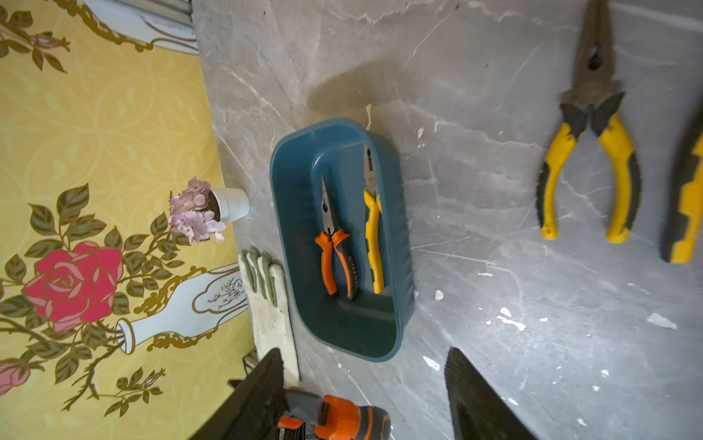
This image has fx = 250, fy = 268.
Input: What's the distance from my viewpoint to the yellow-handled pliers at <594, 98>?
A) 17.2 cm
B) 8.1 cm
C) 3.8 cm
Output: A)
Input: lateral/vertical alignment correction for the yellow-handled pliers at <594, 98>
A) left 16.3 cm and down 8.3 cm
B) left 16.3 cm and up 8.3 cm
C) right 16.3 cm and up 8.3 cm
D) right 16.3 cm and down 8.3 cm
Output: C)
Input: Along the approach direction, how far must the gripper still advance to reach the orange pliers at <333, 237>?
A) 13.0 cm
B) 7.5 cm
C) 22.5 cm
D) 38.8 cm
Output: C)
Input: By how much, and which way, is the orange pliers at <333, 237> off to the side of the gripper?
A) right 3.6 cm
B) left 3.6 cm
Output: B)
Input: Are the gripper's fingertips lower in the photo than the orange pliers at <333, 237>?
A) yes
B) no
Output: A)
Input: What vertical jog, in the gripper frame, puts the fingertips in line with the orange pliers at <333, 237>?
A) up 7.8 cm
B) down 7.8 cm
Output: B)
